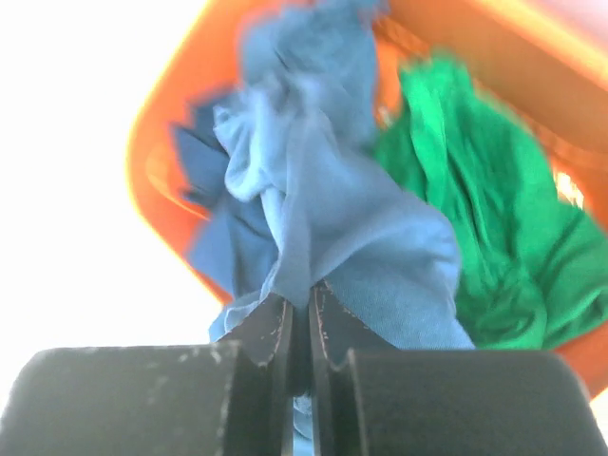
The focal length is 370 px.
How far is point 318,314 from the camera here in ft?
0.31

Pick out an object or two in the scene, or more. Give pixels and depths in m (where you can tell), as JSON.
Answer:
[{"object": "orange basket", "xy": [503, 47], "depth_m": 0.252}, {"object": "crumpled green t-shirt", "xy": [475, 218], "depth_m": 0.312}, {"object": "light blue t-shirt", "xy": [322, 209]}, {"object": "dark blue t-shirt", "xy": [204, 162], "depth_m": 0.332}]

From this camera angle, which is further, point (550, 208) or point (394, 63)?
point (394, 63)

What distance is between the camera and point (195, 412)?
0.03m

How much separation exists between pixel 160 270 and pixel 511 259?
16.93 inches

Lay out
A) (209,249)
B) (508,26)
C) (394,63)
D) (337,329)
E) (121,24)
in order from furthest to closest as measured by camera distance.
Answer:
(121,24), (394,63), (209,249), (508,26), (337,329)

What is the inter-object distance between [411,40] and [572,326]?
0.27 metres

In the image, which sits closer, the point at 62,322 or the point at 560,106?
the point at 560,106

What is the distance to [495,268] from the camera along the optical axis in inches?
12.11

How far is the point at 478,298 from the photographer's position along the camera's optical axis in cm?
31.0

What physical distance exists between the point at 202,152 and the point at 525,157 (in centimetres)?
26.7

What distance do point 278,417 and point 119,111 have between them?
0.60 metres

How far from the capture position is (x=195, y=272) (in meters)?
0.29

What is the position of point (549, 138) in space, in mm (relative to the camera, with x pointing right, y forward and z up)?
(201, 304, 74)

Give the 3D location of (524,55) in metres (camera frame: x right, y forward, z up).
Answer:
(0.145, 0.244, 0.114)

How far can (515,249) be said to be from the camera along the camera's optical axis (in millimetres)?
311

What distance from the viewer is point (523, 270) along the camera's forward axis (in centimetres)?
29.8

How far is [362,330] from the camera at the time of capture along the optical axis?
8.6cm
